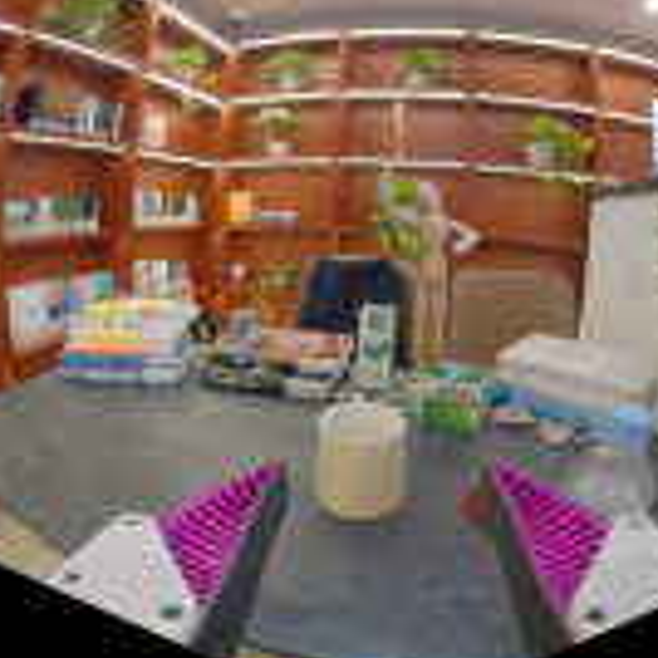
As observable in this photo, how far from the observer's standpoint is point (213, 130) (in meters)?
2.708

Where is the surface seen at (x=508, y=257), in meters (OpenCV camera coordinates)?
(1.081, -0.426, 2.420)

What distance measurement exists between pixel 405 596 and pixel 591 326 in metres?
1.267

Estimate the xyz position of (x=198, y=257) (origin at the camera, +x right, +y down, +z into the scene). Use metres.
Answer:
(-0.948, -0.496, 2.971)

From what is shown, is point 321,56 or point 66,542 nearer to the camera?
point 66,542

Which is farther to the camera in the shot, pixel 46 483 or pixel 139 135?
pixel 139 135

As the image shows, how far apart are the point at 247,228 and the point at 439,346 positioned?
230.4 centimetres

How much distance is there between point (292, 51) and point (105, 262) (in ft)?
5.985

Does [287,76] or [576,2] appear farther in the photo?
[287,76]

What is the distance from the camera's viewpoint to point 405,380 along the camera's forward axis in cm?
70.7

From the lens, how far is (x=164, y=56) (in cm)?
208.9

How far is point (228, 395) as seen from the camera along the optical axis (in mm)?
637

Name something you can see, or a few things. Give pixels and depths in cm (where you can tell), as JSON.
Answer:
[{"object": "clear plastic box", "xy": [576, 385]}, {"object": "small cream-white cup", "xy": [360, 459], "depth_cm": 35.1}, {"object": "green bottle", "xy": [375, 356], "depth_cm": 65.6}, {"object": "dark grey table", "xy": [370, 576], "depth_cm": 29.7}]

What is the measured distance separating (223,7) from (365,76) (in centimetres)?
108.8

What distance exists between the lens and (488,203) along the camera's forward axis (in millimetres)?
2361

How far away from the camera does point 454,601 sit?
0.866 feet

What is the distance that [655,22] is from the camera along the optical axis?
1432 millimetres

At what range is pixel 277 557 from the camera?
31.9cm
